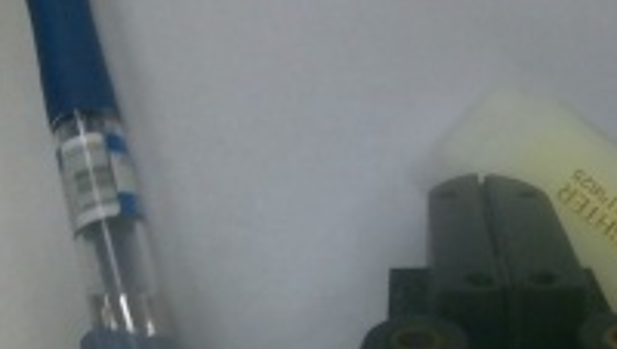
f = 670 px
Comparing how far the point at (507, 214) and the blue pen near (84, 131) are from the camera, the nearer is the point at (507, 214).
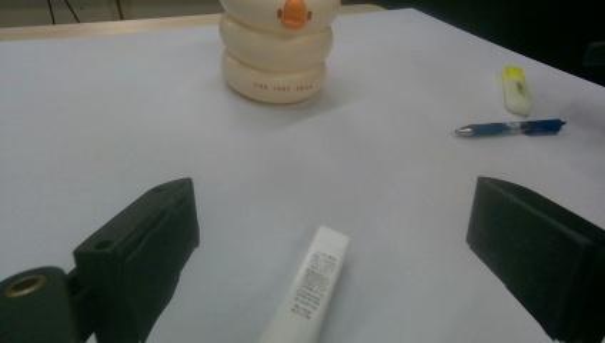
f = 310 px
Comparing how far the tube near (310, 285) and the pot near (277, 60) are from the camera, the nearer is the tube.
